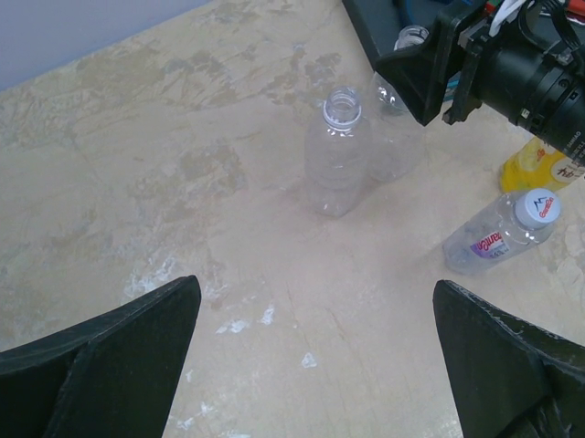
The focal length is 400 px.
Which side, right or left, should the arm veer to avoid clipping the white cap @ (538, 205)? left
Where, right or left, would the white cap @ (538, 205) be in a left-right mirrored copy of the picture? left
